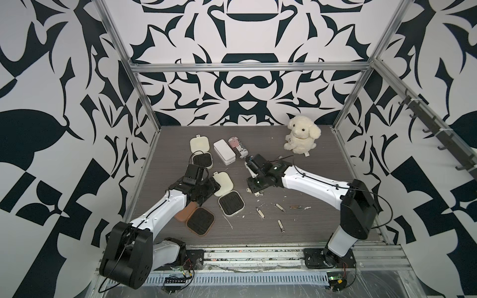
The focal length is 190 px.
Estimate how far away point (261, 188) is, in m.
0.764
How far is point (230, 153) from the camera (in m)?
1.034
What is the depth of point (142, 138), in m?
1.104
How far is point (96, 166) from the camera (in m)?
0.760
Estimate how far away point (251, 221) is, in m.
0.859
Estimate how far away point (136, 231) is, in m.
0.440
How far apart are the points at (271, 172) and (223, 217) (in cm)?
39.4
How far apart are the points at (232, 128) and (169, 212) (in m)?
0.811
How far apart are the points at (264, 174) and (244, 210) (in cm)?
32.0
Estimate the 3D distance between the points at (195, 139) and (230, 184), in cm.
35.9
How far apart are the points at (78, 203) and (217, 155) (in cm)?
62.3
